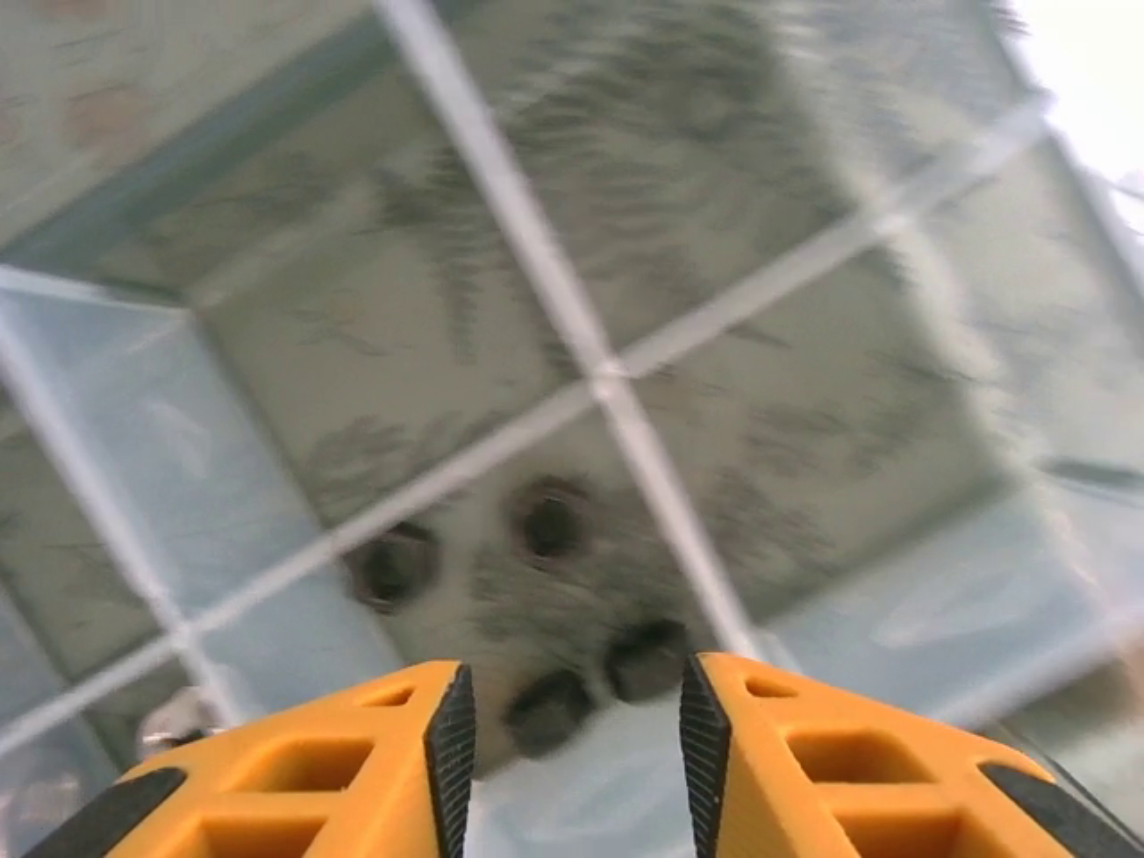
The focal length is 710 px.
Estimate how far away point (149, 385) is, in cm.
12.8
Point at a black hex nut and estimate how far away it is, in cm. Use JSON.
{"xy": [390, 567], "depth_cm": 15.0}
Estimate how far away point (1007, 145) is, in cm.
14.8
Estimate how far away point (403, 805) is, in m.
0.062
